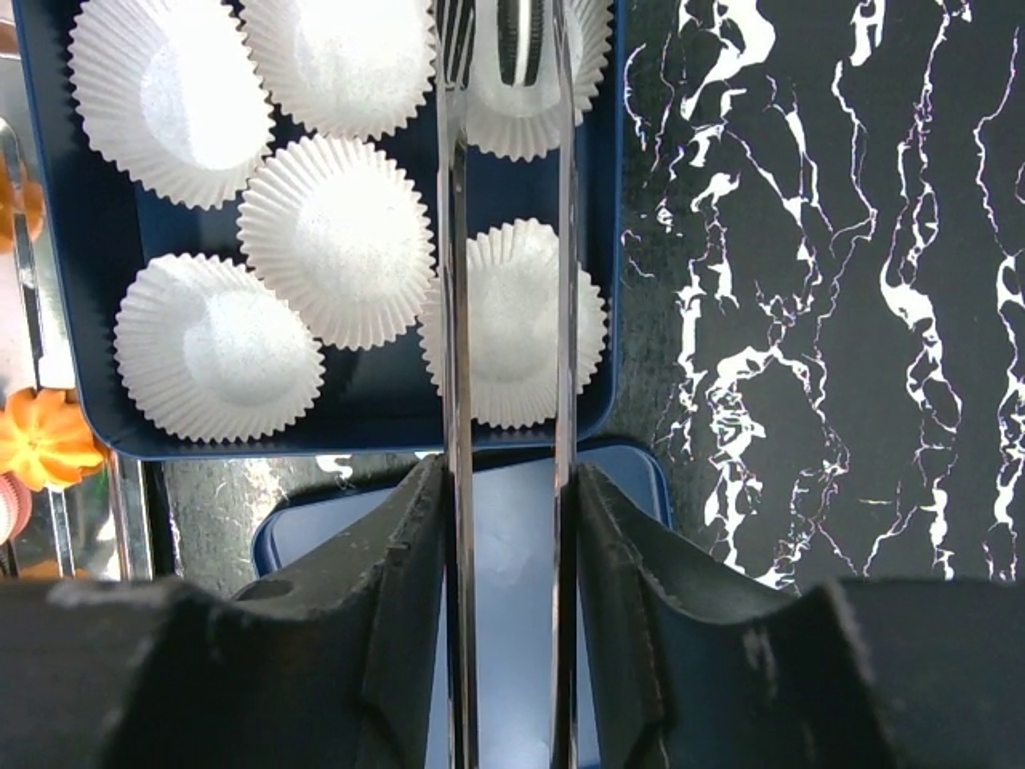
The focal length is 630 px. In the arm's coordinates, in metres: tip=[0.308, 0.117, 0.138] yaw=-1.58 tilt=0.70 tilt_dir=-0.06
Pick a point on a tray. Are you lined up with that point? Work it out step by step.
Tray: at (378, 404)
Spot straight below the gripper: (503, 396)
Error right in the image ≈ -0.054 m
Error up in the image ≈ -0.006 m
Image right, in the arm's axes = (cos(yaw), sin(yaw)) = (cos(-1.58), sin(-1.58)) = (-0.009, -1.000)
Image up, in the arm's axes = (-sin(yaw), cos(yaw)) = (1.000, -0.009)
Move = error right * image right + error up * image up = -0.054 * (-0.009, -1.000) + (-0.006) * (1.000, -0.009) = (-0.006, 0.054) m
Target = tip + move = (0.308, 0.117) + (-0.006, 0.054) = (0.302, 0.171) m
Distance to move = sqrt((-0.006)^2 + 0.054^2) = 0.054 m
Lined up (within 0.02 m)? 0.054 >= 0.02, so no
